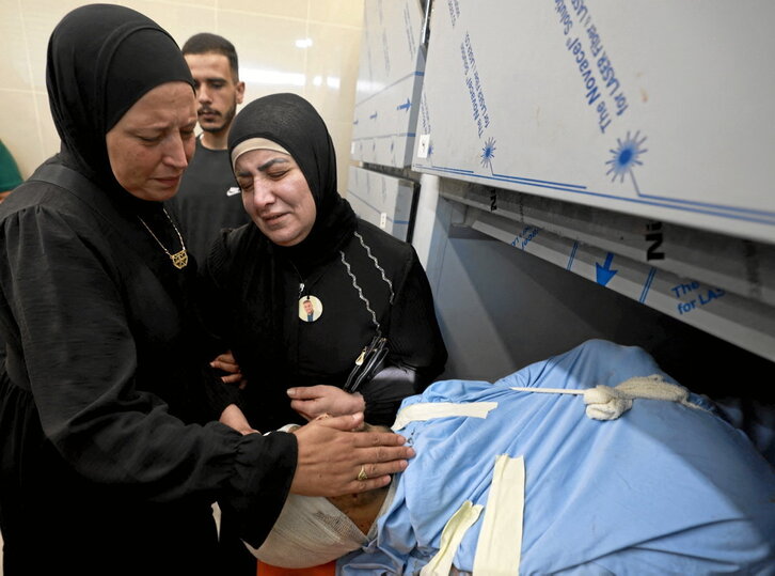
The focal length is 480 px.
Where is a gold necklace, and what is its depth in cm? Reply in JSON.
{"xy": [177, 255], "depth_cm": 80.8}
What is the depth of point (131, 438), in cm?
61.1
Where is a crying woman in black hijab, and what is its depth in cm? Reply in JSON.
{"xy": [315, 280], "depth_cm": 99.5}
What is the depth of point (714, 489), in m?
0.57
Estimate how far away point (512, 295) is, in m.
1.13
